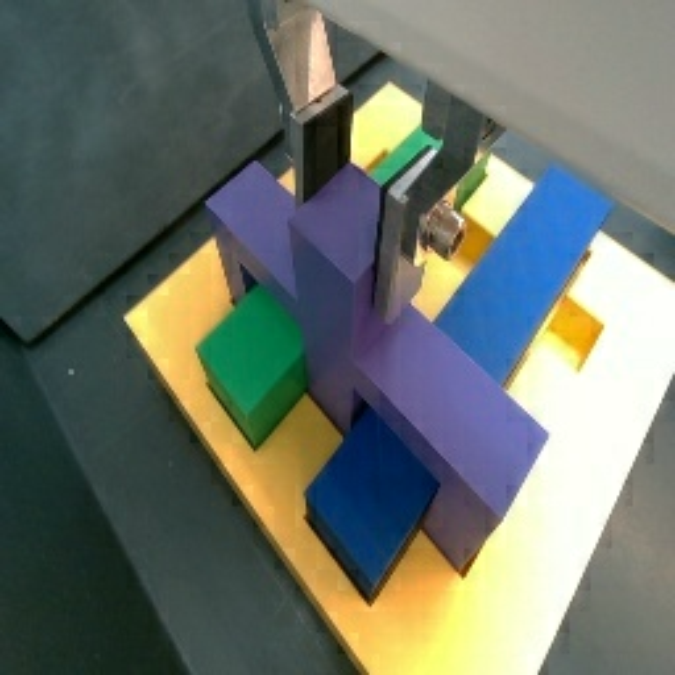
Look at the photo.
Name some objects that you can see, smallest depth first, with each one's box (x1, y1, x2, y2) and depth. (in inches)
blue block: [306, 409, 438, 601]; 6.3 in
green block: [198, 285, 306, 448]; 7.1 in
blue block: [435, 166, 612, 382]; 7.6 in
yellow board: [127, 163, 675, 675]; 8.4 in
green block: [369, 127, 440, 187]; 9.6 in

